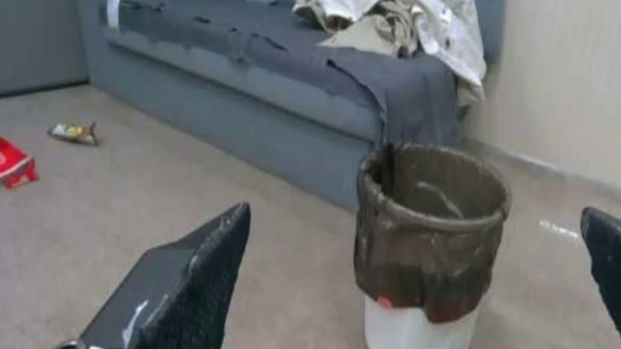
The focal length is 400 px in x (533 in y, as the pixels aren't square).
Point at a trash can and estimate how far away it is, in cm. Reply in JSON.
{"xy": [417, 294], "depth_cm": 57.5}
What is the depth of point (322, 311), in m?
0.76
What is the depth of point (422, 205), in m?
0.76
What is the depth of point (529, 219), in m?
1.14
